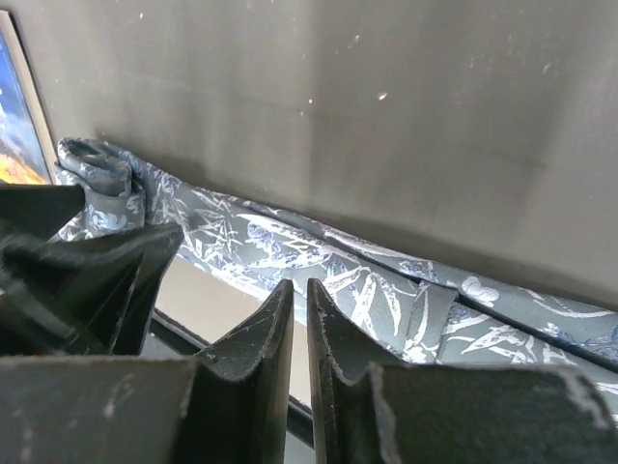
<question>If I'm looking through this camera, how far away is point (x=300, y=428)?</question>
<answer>263 mm</answer>
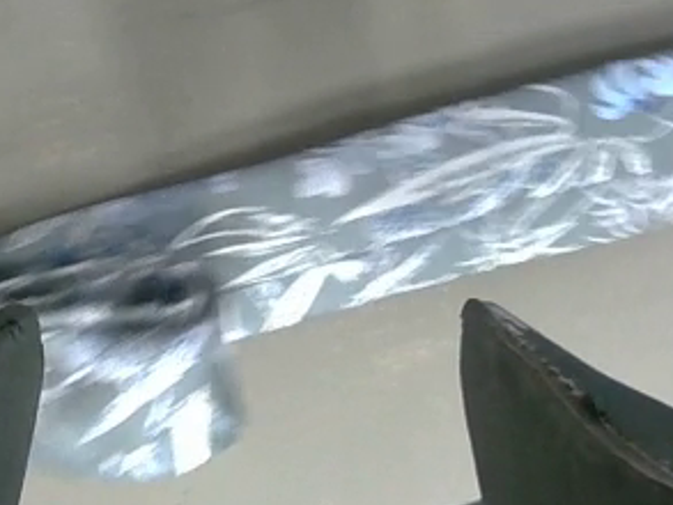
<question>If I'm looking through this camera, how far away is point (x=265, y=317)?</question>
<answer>236 mm</answer>
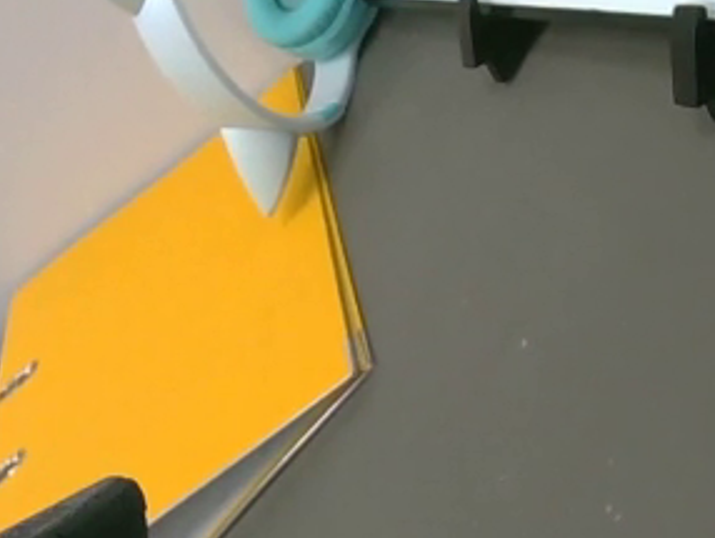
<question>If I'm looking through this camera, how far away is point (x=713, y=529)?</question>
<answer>254 mm</answer>
